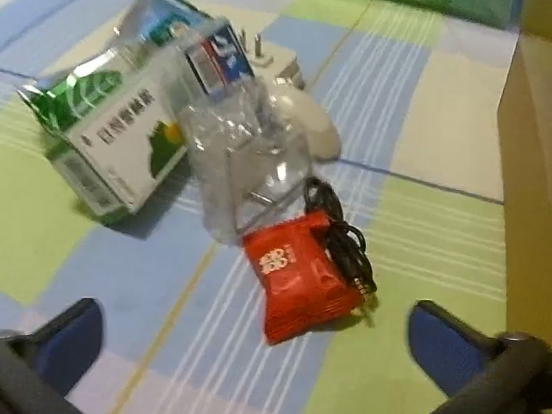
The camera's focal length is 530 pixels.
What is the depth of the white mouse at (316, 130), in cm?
34.0
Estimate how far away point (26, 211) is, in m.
0.30
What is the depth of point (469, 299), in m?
0.26
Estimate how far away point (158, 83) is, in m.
0.31
